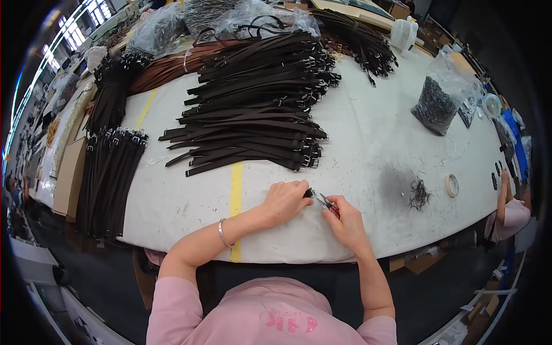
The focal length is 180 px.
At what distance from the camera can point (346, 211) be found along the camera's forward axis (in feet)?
0.992

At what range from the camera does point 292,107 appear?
41.9 centimetres

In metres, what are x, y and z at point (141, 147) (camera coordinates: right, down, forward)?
(-0.387, -0.081, 0.407)

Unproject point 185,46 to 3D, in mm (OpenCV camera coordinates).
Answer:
(-385, -568, 548)

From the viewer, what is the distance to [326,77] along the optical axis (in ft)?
1.456

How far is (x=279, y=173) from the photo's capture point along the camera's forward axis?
39.8cm

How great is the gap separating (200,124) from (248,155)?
0.148m

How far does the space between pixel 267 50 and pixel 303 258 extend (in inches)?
21.11

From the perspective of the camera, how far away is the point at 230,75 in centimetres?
42.4

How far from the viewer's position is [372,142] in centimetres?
43.6

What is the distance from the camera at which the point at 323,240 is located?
1.146 ft

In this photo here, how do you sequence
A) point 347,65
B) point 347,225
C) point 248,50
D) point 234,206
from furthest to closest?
point 347,65 → point 248,50 → point 234,206 → point 347,225

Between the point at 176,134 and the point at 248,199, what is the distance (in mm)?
271

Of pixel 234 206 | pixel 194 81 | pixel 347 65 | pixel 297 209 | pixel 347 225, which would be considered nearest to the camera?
pixel 347 225

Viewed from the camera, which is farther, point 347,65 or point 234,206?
point 347,65

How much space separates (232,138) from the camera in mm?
400

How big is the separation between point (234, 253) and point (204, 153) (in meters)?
0.244

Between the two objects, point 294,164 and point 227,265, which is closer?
point 294,164

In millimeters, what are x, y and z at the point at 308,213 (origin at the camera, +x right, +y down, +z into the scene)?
(75, 83, 368)

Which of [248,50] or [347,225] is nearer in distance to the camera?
[347,225]

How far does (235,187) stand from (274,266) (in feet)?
0.884

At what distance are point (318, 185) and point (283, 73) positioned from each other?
0.979 ft

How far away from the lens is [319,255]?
0.338 m
